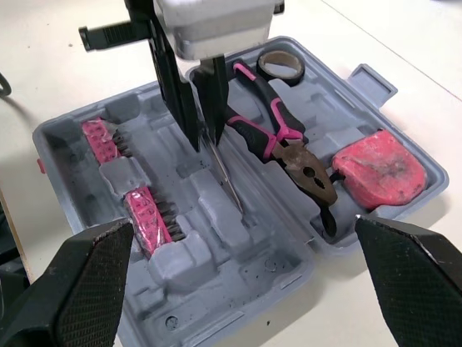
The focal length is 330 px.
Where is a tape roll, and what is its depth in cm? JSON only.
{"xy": [270, 62], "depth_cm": 30.2}
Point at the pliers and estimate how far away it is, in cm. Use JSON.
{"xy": [285, 148], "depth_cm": 24.8}
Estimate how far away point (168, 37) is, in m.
0.135
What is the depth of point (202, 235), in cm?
21.7
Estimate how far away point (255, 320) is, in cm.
19.6
